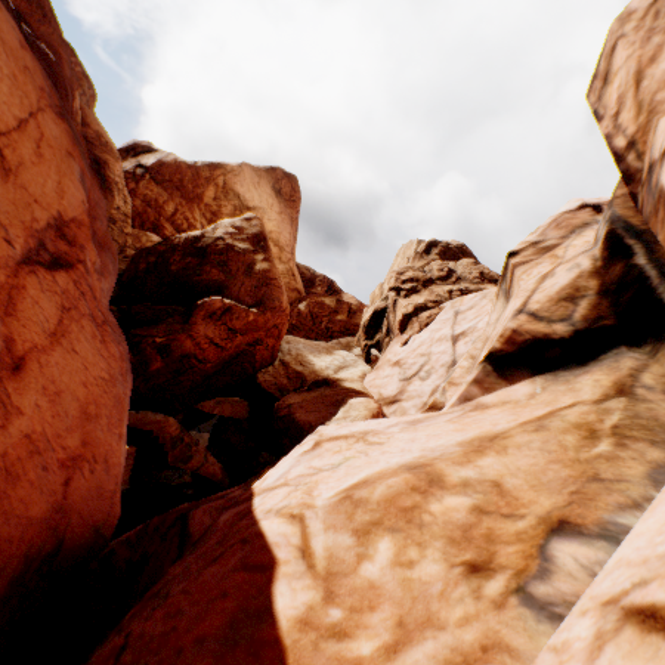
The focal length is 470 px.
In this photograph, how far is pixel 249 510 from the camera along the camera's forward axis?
6913 millimetres

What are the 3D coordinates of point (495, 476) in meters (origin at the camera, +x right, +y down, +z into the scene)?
(2.08, 1.83, 6.01)

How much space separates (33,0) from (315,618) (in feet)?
102

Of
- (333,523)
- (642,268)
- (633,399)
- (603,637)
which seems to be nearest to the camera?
(603,637)

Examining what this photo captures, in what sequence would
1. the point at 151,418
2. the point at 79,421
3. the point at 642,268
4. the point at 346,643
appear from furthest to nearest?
the point at 151,418, the point at 79,421, the point at 642,268, the point at 346,643

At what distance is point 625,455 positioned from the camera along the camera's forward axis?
5.88 m

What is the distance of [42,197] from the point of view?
9.95 meters

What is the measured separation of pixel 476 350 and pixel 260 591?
28.7ft

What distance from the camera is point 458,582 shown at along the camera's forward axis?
4987 millimetres

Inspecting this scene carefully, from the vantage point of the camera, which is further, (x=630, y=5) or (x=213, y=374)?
(x=213, y=374)

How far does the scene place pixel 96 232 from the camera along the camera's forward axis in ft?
42.0

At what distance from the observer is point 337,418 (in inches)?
977

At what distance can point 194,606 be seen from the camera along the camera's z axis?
18.1ft

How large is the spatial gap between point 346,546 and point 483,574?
1558mm

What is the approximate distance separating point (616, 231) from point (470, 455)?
18.0ft

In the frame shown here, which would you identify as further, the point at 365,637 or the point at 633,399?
the point at 633,399

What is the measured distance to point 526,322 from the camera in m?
8.33

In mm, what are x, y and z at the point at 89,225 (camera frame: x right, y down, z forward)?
(-5825, -2563, 11307)

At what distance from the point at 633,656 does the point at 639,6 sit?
920 cm

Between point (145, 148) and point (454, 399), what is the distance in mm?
43496

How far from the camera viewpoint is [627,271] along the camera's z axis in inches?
320

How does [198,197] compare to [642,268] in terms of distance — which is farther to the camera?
[198,197]

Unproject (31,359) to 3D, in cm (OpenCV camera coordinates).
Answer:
(-510, 47, 796)
